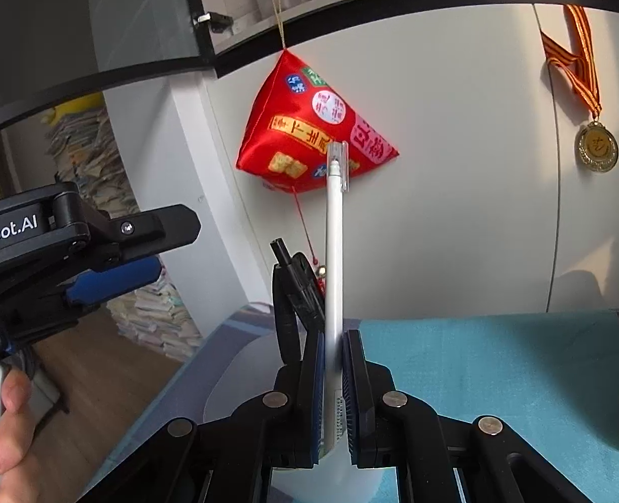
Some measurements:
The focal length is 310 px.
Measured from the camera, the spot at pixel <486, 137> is 33.5 cm away.
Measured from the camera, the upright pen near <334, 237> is 14.7 cm away.
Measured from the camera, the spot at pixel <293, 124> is 31.1 cm away.
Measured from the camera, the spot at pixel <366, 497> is 13.6 cm away.
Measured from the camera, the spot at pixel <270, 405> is 7.5 cm away.
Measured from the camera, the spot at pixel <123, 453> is 19.5 cm away.
